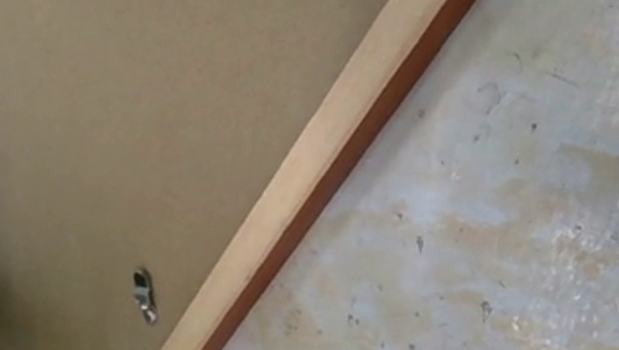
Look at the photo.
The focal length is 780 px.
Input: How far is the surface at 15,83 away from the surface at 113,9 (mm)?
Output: approximately 69 mm
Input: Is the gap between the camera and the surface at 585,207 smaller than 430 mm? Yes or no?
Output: yes
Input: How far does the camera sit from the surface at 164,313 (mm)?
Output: approximately 315 mm
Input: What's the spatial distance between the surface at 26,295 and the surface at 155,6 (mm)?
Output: approximately 160 mm
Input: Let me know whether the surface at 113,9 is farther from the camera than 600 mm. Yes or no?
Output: no
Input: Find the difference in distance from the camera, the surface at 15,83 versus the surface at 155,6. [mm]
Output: approximately 51 mm
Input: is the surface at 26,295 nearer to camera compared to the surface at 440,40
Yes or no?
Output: no
